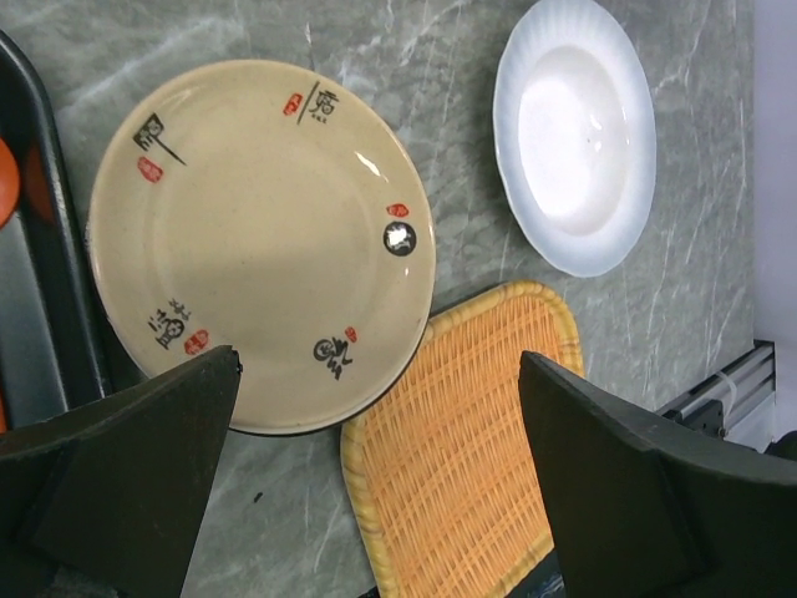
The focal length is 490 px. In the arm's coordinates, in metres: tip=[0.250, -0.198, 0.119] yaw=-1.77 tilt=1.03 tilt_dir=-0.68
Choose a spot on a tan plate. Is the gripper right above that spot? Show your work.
Tan plate: at (262, 218)
Spot straight below the gripper: (272, 339)
Error right in the picture ≈ -0.005 m
Error up in the picture ≈ 0.053 m
Picture right, in the arm's axes = (cos(yaw), sin(yaw)) = (cos(-1.77), sin(-1.77)) = (-0.198, -0.980)
Picture up, in the arm's axes = (-sin(yaw), cos(yaw)) = (0.980, -0.198)
Move = error right * picture right + error up * picture up = -0.005 * (-0.198, -0.980) + 0.053 * (0.980, -0.198) = (0.053, -0.006) m
Goal = tip + move = (0.250, -0.198) + (0.053, -0.006) = (0.303, -0.204) m
Distance to move = sqrt(0.053^2 + (-0.006)^2) = 0.053 m
Lined up (within 0.02 m)? 0.053 >= 0.02, so no
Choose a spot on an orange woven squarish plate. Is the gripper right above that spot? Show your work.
Orange woven squarish plate: at (441, 479)
Spot straight below the gripper: (272, 339)
Error right in the picture ≈ 0.118 m
Error up in the picture ≈ -0.094 m
Picture right, in the arm's axes = (cos(yaw), sin(yaw)) = (cos(-1.77), sin(-1.77)) = (-0.198, -0.980)
Picture up, in the arm's axes = (-sin(yaw), cos(yaw)) = (0.980, -0.198)
Move = error right * picture right + error up * picture up = 0.118 * (-0.198, -0.980) + (-0.094) * (0.980, -0.198) = (-0.115, -0.097) m
Goal = tip + move = (0.250, -0.198) + (-0.115, -0.097) = (0.135, -0.295) m
Distance to move = sqrt((-0.115)^2 + (-0.097)^2) = 0.150 m
Lined up (within 0.02 m)? 0.150 >= 0.02, so no
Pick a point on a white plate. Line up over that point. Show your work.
White plate: at (574, 125)
Spot straight below the gripper: (272, 339)
Error right in the picture ≈ 0.237 m
Error up in the picture ≈ 0.147 m
Picture right, in the arm's axes = (cos(yaw), sin(yaw)) = (cos(-1.77), sin(-1.77)) = (-0.198, -0.980)
Picture up, in the arm's axes = (-sin(yaw), cos(yaw)) = (0.980, -0.198)
Move = error right * picture right + error up * picture up = 0.237 * (-0.198, -0.980) + 0.147 * (0.980, -0.198) = (0.097, -0.261) m
Goal = tip + move = (0.250, -0.198) + (0.097, -0.261) = (0.347, -0.459) m
Distance to move = sqrt(0.097^2 + (-0.261)^2) = 0.278 m
Lined up before the move (within 0.02 m)? 0.278 >= 0.02, so no
